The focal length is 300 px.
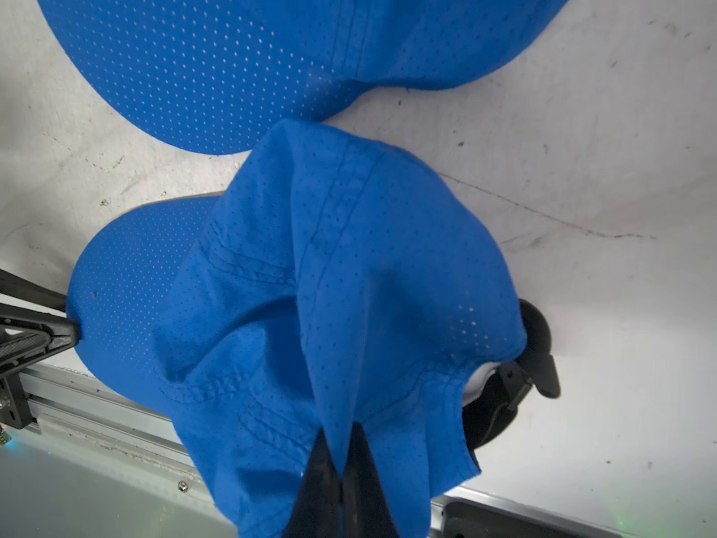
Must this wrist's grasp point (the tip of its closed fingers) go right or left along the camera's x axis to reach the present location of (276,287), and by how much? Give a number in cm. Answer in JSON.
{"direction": "left", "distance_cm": 3.4}

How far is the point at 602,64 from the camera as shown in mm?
116

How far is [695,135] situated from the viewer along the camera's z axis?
115 millimetres

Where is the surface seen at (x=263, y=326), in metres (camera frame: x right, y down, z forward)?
(-0.041, 0.023, 0.127)

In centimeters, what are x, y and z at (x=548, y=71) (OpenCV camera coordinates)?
(7.2, -7.0, 12.0)

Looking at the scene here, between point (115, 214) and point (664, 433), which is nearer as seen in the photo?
point (664, 433)

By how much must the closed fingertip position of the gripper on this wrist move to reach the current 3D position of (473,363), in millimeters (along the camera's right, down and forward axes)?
(56, -12, 42)

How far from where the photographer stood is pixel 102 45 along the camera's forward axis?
13.0 centimetres

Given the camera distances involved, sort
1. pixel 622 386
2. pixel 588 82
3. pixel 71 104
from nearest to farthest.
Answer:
pixel 588 82 → pixel 622 386 → pixel 71 104

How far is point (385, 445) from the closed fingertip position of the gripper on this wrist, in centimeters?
1.9

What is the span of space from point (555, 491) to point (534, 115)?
6.84 inches

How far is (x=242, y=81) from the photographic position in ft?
0.426

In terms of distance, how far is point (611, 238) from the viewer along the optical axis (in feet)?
0.423

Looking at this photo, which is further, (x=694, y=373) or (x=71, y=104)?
(x=71, y=104)

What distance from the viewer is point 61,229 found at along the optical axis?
0.679 ft

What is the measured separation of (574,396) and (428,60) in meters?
0.153

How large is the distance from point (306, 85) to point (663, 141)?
0.450 feet

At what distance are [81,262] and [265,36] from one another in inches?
7.73

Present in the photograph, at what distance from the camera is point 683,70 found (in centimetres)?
11.1

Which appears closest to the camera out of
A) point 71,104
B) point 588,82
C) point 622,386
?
point 588,82

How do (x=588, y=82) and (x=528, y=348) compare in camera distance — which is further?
(x=528, y=348)

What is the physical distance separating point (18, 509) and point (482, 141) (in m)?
0.635

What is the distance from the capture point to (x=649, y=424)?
0.472 feet

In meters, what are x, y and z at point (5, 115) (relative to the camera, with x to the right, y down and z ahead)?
(-0.244, -0.099, 0.191)

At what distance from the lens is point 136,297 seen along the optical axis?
0.195 meters

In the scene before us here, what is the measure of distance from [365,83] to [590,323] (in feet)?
0.450

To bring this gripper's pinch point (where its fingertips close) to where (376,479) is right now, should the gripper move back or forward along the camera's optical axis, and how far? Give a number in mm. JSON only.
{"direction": "back", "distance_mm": 25}
